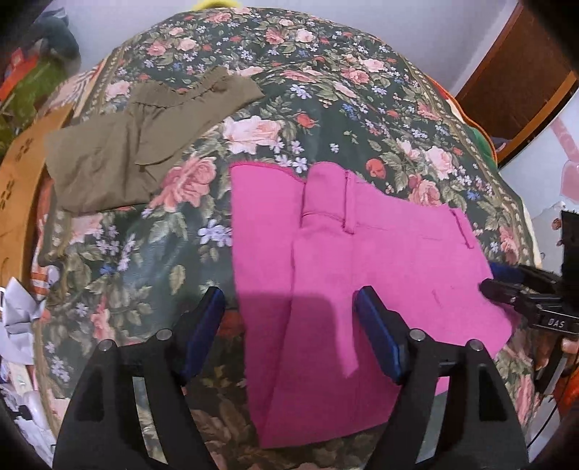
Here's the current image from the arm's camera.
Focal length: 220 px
Which has the larger distance to the camera, the floral bedspread @ [326, 109] or pixel [190, 89]?
[a] the floral bedspread @ [326, 109]
[b] pixel [190, 89]
b
Which is farther out, the olive-brown garment @ [119, 145] or pixel [222, 300]?
[a] the olive-brown garment @ [119, 145]
[b] pixel [222, 300]
a
Compute the depth of pixel [307, 232] in camera coordinates.
[a] 9.9 in
[b] 5.3 in
b
Pixel [318, 149] nearer to the lens than pixel [191, 195]?
[a] No
[b] Yes
a
If I'm looking through this camera, how far away is pixel [276, 347]?
[a] 3.9 in
[b] 8.1 in
a
Straight-line distance, pixel [276, 347] to pixel [222, 300]?
[a] 0.7 in
[b] 0.3 in
[c] 1.5 in
[d] 0.1 in
c
Is the gap between the camera and pixel [236, 82] smaller than 20 in?
[a] No
[b] Yes
b
